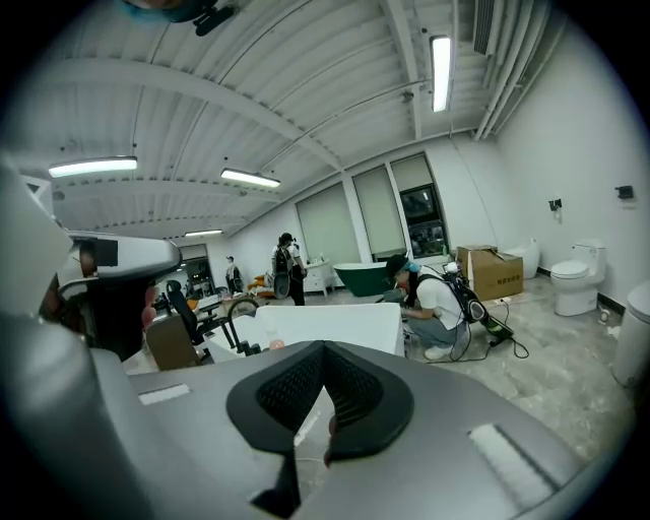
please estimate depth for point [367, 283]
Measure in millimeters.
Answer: Looks like 2704 mm.
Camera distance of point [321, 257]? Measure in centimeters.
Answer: Depth: 365.5 cm.
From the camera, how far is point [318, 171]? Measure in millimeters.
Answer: Close to 3214 mm.
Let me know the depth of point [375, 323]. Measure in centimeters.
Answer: Maybe 78.8 cm.
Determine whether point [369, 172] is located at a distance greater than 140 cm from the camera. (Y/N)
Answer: Y.
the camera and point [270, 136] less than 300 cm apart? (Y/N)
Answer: Y.
